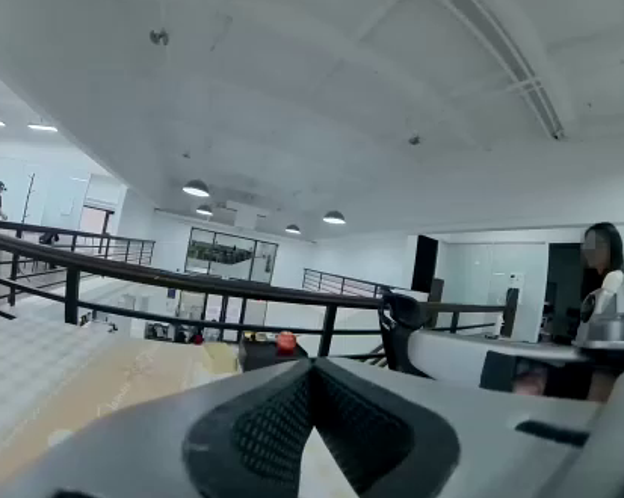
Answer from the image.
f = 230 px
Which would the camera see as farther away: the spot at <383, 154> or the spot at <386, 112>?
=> the spot at <383, 154>
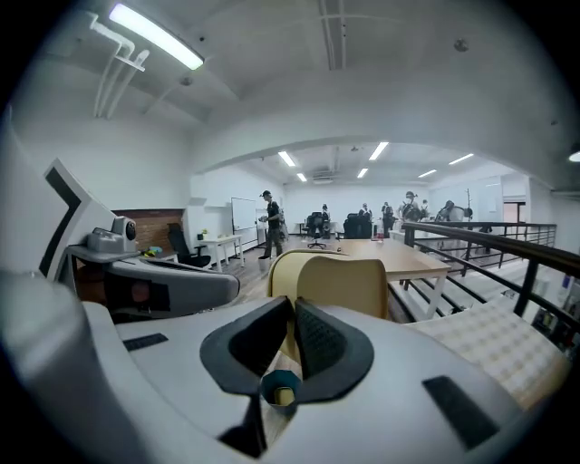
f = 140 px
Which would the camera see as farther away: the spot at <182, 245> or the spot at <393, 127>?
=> the spot at <182, 245>
